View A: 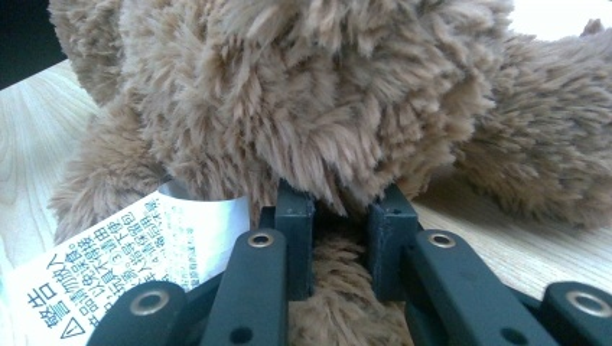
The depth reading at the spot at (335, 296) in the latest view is 0.082m.
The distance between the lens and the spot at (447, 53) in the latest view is 0.077m.
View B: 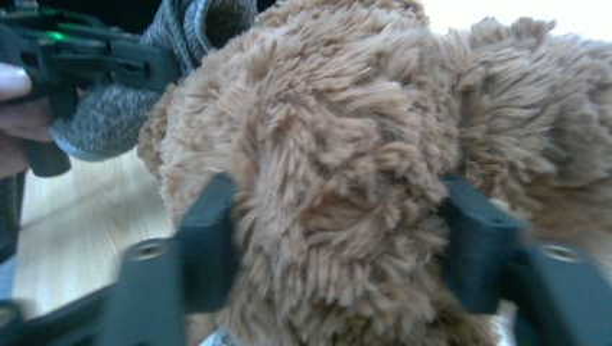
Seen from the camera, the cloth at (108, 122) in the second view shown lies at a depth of 0.205m.
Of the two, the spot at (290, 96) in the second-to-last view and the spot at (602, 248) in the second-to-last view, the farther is the spot at (602, 248) in the second-to-last view.
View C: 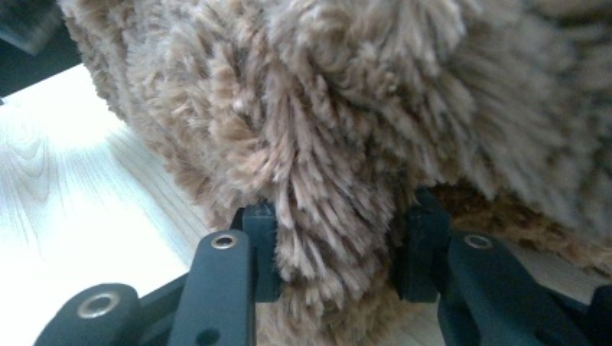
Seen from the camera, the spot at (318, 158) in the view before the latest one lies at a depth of 0.074m.
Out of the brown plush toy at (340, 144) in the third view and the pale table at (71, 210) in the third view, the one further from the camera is the pale table.
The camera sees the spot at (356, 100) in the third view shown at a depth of 0.067m.
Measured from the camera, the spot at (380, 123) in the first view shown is 0.079m away.
